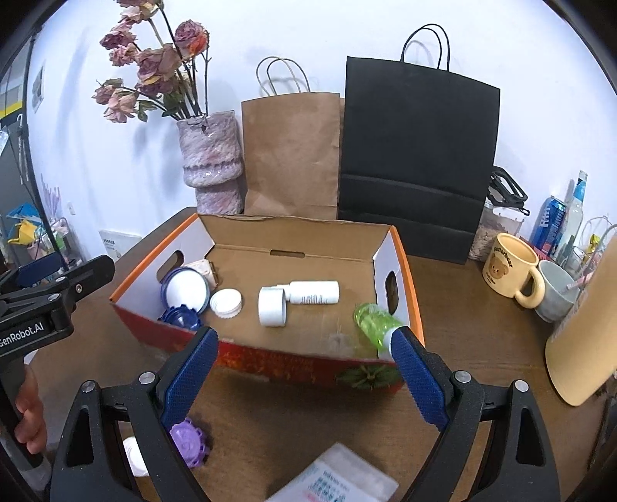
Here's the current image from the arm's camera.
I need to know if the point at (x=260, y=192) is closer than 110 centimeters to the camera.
Yes.

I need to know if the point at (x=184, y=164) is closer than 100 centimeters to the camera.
Yes.

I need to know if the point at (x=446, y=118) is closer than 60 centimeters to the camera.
Yes.

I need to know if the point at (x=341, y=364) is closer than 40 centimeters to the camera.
Yes.

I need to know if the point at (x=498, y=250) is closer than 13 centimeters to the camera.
No.

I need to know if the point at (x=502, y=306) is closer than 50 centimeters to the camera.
Yes.

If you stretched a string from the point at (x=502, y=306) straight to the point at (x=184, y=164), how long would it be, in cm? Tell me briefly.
Roughly 63.5 centimeters.

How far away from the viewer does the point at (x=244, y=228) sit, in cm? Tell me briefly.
The point at (x=244, y=228) sits about 38.2 centimeters away.

